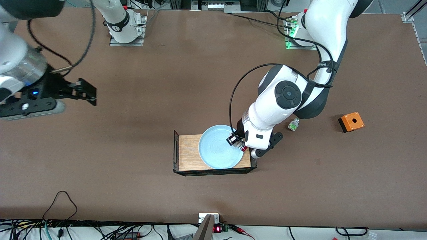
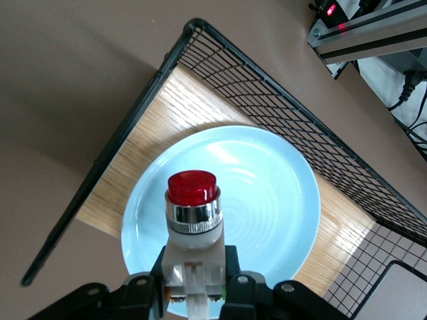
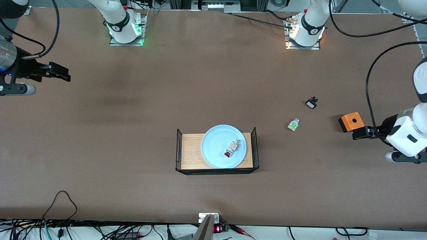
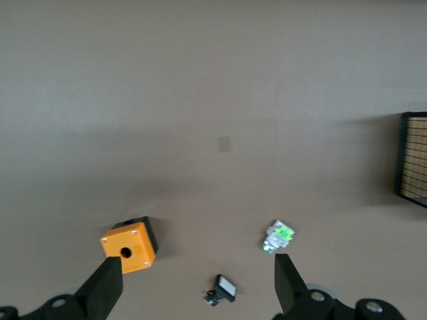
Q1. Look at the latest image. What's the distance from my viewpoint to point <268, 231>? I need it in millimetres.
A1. 508 mm

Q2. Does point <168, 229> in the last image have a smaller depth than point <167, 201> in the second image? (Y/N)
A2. N

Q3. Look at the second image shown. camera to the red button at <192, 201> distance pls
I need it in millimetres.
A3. 116 mm

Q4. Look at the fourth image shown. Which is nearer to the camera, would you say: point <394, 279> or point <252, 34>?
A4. Point <252, 34>

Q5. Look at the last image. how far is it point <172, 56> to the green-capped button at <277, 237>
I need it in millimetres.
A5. 386 mm

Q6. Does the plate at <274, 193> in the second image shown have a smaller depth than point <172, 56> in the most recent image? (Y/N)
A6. Y

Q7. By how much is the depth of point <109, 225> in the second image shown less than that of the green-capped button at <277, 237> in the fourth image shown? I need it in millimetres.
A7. 268 mm

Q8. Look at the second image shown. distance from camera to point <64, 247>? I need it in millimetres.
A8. 373 mm

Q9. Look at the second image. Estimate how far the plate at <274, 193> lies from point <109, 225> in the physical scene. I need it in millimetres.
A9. 154 mm

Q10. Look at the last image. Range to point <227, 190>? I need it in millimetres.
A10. 505 mm

